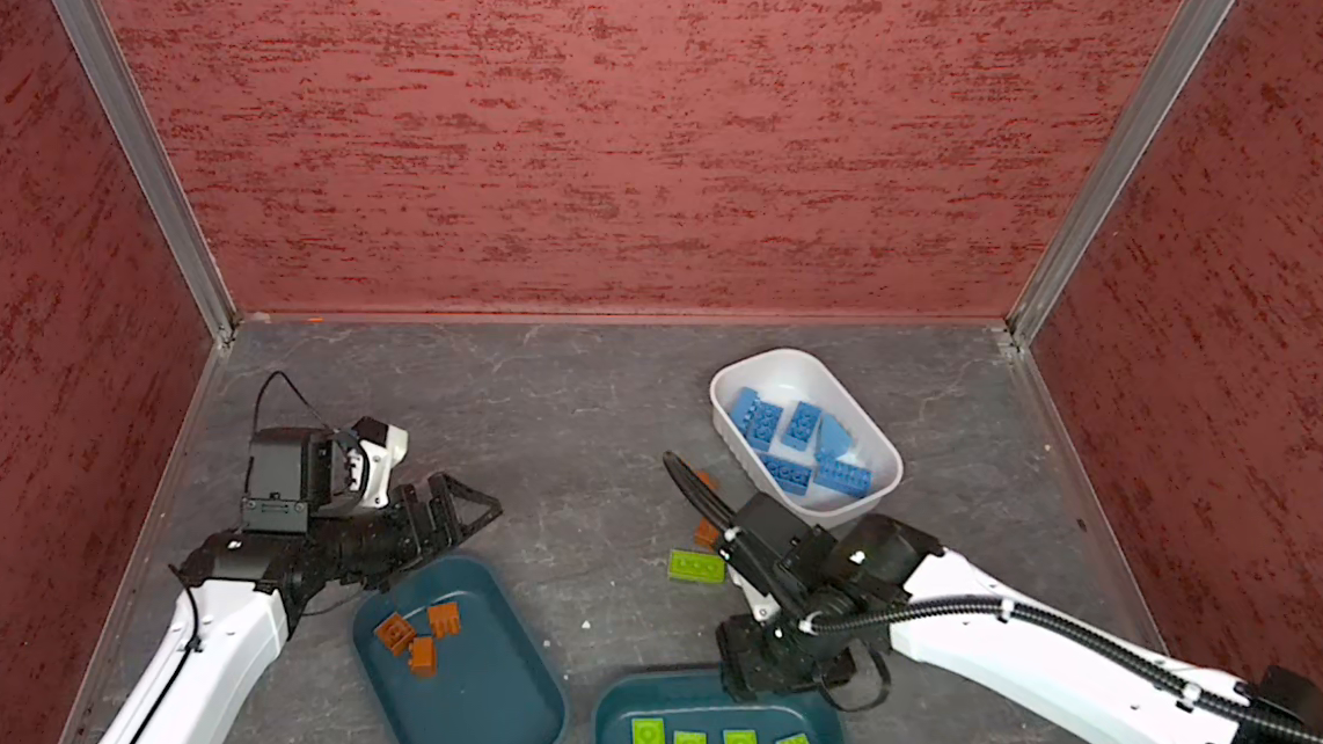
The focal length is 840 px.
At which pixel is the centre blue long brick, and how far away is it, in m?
(798, 430), 1.099 m
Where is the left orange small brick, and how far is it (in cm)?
(399, 635), 90.4 cm
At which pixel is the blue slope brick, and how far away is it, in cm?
(832, 438), 110.9 cm
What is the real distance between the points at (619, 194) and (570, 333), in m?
0.23
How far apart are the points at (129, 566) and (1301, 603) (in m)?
1.26
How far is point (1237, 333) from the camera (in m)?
0.88
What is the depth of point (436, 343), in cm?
122.4
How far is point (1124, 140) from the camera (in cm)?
102.9
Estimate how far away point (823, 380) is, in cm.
111.4
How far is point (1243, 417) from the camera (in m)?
0.87
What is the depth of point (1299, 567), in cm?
79.8
